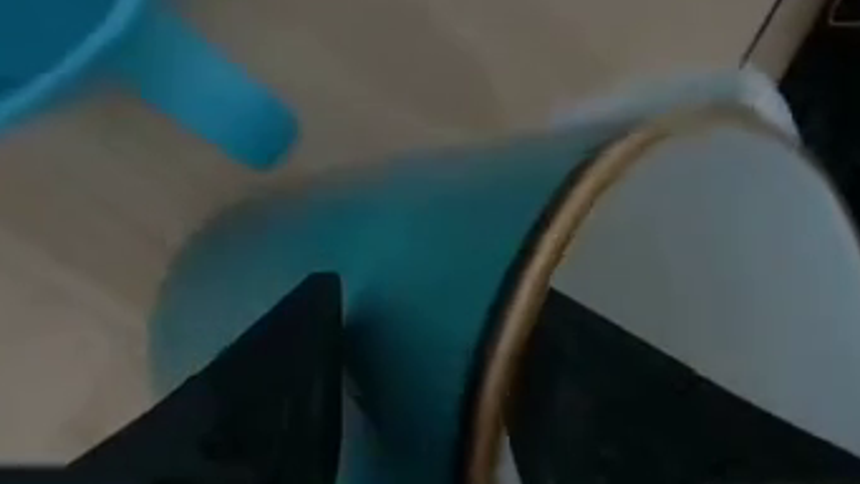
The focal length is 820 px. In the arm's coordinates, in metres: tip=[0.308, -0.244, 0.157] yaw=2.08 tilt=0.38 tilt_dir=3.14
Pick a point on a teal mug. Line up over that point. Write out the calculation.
Teal mug: at (412, 296)
Where the gripper would land: (429, 315)
Gap right in the image ~ -0.006 m
Gap up in the image ~ 0.005 m
Image right, in the arm's axes = (cos(yaw), sin(yaw)) = (cos(2.08), sin(2.08)) = (-0.487, 0.873)
Image up, in the arm's axes = (-sin(yaw), cos(yaw)) = (-0.873, -0.487)
Move = gap right * image right + gap up * image up = -0.006 * (-0.487, 0.873) + 0.005 * (-0.873, -0.487) = (-0.001, -0.008) m
Goal = tip + move = (0.308, -0.244) + (-0.001, -0.008) = (0.307, -0.252) m
Distance to move = sqrt((-0.001)**2 + (-0.008)**2) = 0.008 m
Already lined up (within 0.02 m)? 0.008 < 0.02, so yes
